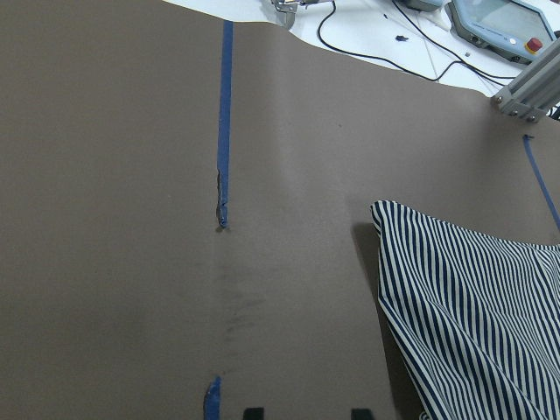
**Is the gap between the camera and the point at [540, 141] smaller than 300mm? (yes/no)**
No

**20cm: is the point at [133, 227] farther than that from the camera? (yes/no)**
Yes

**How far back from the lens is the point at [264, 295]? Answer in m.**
About 0.299m.

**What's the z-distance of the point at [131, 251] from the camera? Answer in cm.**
Estimated at 28.0cm.

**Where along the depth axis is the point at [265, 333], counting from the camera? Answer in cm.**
28.5cm.

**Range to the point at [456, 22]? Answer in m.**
It's 0.839m away.

